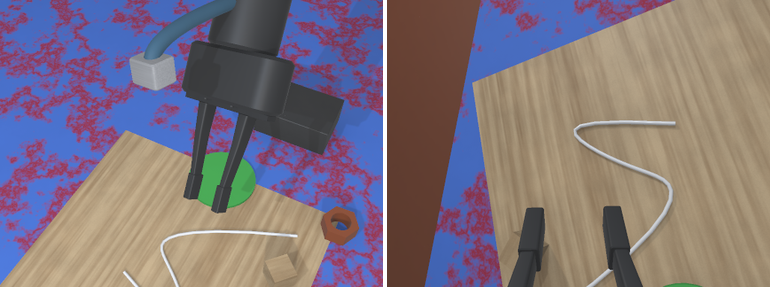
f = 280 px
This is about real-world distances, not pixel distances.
Operator: dist the spot at pixel x=649, y=19 to the spot at pixel x=651, y=0?
Robot: 2.2 cm
Operator: Determine the distance from the spot at pixel x=588, y=153 to the spot at pixel x=423, y=268.
Robot: 101.6 cm
Operator: Check whether the distance from the camera to the spot at pixel x=456, y=202 is below 50 cm. Return a boolean.
Robot: True
Operator: The spot at pixel x=423, y=268 vs the spot at pixel x=649, y=19: how much deeper into the scene is the first?
Robot: 72.4 cm
Operator: Work out how far the spot at pixel x=651, y=0 is from the camera's viewpoint.
Robot: 28.7 cm
